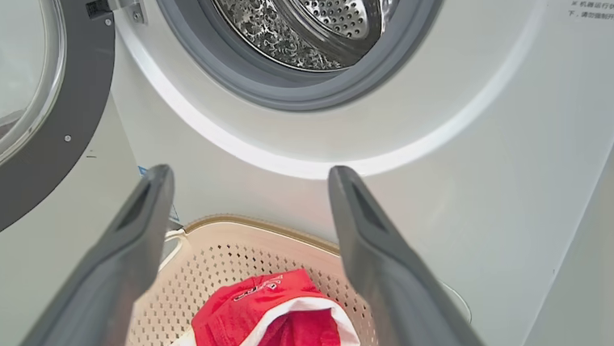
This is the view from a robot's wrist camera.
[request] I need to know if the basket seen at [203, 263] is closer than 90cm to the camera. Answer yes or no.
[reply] yes
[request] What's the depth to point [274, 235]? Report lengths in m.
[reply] 0.522m
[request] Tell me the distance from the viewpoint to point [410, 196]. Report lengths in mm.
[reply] 412mm
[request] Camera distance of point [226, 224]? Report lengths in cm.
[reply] 53.8cm
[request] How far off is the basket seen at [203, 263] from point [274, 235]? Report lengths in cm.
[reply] 11.2cm
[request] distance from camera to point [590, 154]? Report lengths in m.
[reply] 0.316m
